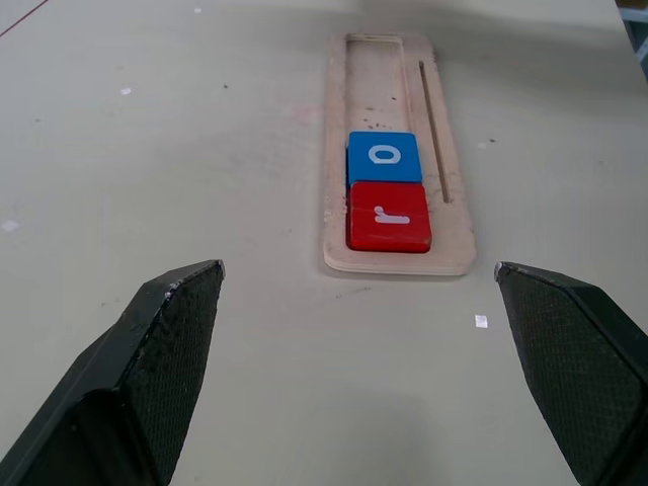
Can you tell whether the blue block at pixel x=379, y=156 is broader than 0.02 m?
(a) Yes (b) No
a
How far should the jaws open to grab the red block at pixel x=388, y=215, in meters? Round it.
0.03 m.
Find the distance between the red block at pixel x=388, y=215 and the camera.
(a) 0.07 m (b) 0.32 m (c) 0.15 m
c
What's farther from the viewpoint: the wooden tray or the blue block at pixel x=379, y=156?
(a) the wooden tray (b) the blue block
a
